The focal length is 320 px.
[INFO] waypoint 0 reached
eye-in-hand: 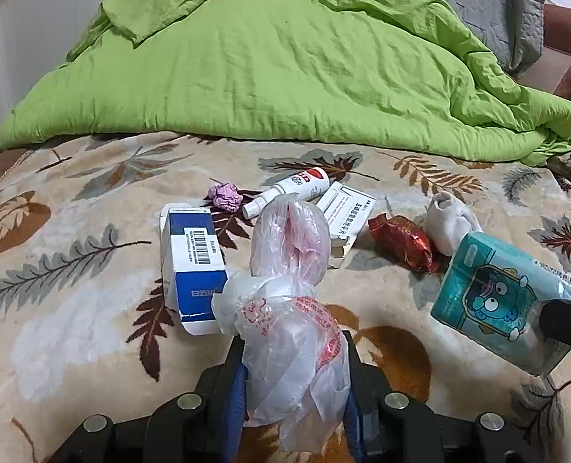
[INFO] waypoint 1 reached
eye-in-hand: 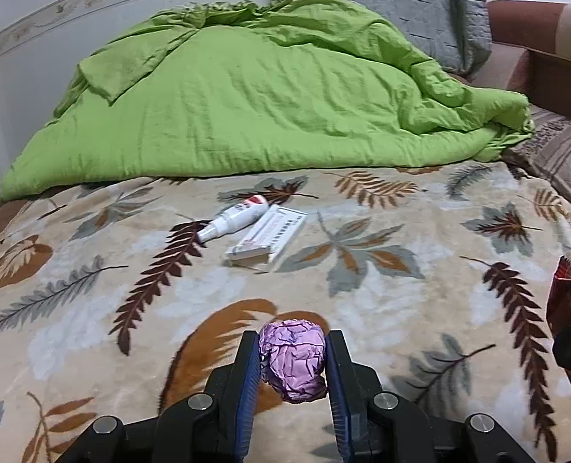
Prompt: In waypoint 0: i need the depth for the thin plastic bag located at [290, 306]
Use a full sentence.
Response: In camera coordinates, the thin plastic bag located at [290, 306] has a depth of 0.095 metres.

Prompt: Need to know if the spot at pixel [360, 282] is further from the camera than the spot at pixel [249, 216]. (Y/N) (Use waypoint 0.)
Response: N

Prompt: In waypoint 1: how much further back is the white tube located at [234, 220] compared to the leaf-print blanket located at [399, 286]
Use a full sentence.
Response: The distance from the camera to the white tube located at [234, 220] exceeds that to the leaf-print blanket located at [399, 286] by 0.091 metres.

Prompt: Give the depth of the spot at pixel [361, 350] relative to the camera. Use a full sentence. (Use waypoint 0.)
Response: The range from the camera to the spot at pixel [361, 350] is 0.191 metres.

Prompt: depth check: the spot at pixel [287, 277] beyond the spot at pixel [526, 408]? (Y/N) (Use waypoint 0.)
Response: N

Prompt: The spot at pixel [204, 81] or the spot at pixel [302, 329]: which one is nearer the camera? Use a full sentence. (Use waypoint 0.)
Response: Between the spot at pixel [204, 81] and the spot at pixel [302, 329], the lens is nearest to the spot at pixel [302, 329].

